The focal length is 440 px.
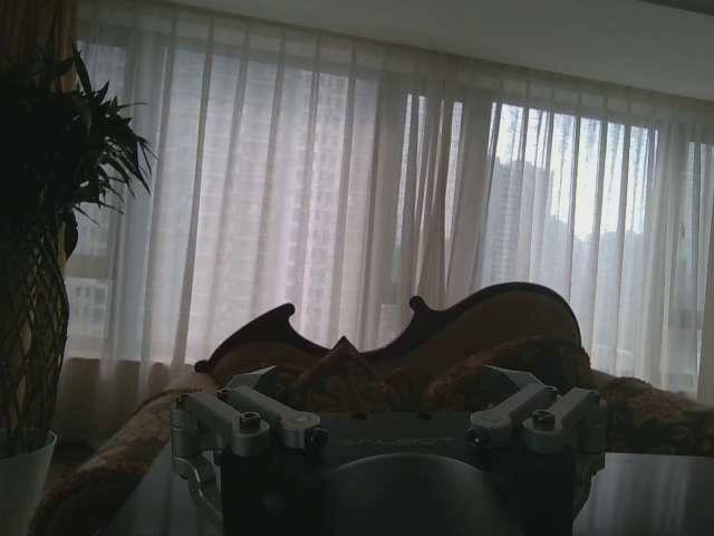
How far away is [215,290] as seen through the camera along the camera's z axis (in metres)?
2.29

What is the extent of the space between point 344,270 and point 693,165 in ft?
7.73

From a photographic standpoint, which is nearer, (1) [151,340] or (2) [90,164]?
(2) [90,164]

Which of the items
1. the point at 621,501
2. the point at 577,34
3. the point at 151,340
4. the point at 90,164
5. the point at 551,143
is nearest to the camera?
the point at 621,501

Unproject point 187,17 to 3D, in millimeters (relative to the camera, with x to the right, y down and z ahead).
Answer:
(-887, -1327, 2260)

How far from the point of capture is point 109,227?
2228 millimetres

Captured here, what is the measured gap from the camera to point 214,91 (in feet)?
7.50

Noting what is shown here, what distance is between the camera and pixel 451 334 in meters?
1.86

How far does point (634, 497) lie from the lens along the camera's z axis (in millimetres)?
523

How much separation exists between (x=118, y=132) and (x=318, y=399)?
3.984 feet

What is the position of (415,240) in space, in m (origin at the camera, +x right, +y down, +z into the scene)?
(0.324, -0.178, 2.476)

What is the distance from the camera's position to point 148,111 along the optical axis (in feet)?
7.35

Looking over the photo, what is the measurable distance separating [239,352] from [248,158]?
3.648 ft

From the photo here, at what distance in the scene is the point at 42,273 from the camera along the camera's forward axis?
1.55 meters

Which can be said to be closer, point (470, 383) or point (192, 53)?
point (470, 383)

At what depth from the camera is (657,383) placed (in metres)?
2.71

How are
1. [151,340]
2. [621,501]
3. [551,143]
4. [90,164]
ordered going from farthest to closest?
[551,143]
[151,340]
[90,164]
[621,501]

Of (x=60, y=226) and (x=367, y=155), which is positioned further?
(x=367, y=155)

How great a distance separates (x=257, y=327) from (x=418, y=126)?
4.839ft

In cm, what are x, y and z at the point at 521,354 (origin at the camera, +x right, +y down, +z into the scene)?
(62.7, 31.7, 167.2)

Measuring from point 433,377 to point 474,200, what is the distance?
1.24 metres

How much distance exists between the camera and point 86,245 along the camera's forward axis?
2213 mm

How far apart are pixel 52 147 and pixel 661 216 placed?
10.509 feet
